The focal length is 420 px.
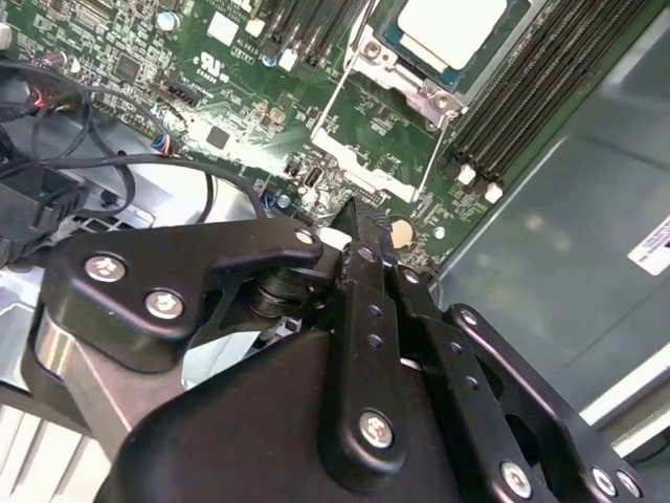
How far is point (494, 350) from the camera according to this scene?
112mm

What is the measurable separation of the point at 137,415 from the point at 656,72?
261 millimetres

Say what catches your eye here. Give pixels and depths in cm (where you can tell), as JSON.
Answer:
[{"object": "cpu", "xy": [456, 26], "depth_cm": 20.9}, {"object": "thin wire lever", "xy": [430, 159]}]

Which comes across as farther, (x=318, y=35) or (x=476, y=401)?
(x=318, y=35)

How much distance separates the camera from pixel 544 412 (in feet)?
0.326

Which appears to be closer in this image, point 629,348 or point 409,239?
point 629,348

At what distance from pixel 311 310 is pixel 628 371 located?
101 mm

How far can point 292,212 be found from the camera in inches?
10.43

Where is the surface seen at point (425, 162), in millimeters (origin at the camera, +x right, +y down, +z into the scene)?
(55, -51, 250)

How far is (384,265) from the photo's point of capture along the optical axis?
0.140 meters

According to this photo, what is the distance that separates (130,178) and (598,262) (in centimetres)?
24.6

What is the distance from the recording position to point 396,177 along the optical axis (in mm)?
254

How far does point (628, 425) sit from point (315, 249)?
0.385 feet

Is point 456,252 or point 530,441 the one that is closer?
point 530,441

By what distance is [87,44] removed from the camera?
0.727 ft

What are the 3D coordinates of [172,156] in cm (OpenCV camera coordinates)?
(-9.4, -5.3, 24.0)

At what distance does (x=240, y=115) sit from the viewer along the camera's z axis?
23.8 cm

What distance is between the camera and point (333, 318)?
9.8cm
